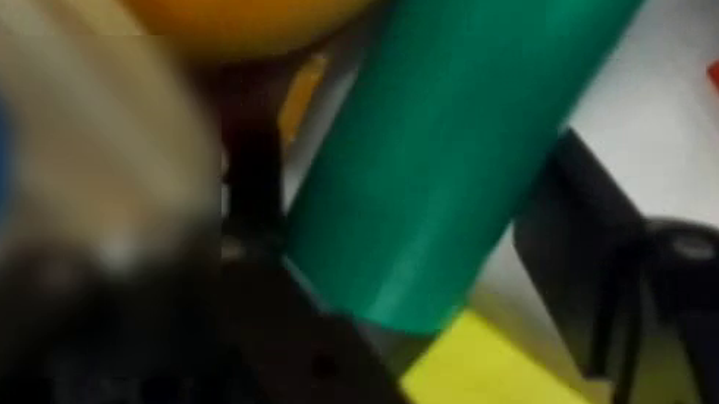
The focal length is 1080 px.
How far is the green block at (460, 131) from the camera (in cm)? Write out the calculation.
Physical size ≈ 3.0 cm
Opposite edges: (353, 68), (535, 176)
Size in the image = √((535 - 353)² + (176 - 68)²) = 212 px
Distance from the camera = focal length · physical size / size in the image = 1080 · 3.0 / 212 = 15.3 cm
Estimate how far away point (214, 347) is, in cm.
11.2
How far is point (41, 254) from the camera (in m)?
0.121
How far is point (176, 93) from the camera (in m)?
0.136
